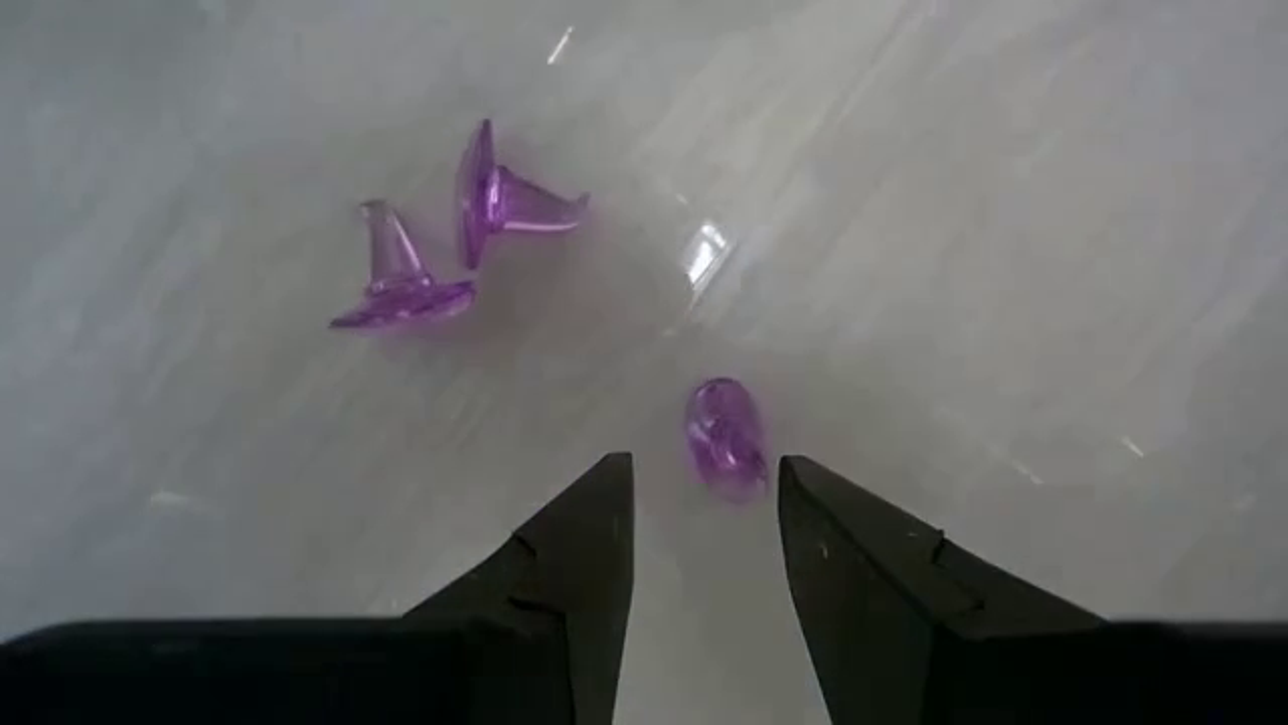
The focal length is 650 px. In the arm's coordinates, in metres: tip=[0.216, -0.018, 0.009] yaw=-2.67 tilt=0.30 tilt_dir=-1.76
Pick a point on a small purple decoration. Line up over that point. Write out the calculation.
Small purple decoration: pixel (723, 431)
Where the gripper would land: (684, 458)
Offset right in the picture: about 0.007 m
Offset up in the picture: about 0.005 m
Picture right, in the arm's axes = (cos(yaw), sin(yaw)) = (cos(-2.67), sin(-2.67)) = (-0.891, -0.454)
Picture up, in the arm's axes = (-sin(yaw), cos(yaw)) = (0.454, -0.891)
Move = offset right * picture right + offset up * picture up = 0.007 * (-0.891, -0.454) + 0.005 * (0.454, -0.891) = (-0.004, -0.008) m
Goal = tip + move = (0.216, -0.018) + (-0.004, -0.008) = (0.212, -0.026) m
Length of the move = sqrt((-0.004)^2 + (-0.008)^2) = 0.009 m
Lined up before the move (within 0.02 m)? 0.009 < 0.02, so yes
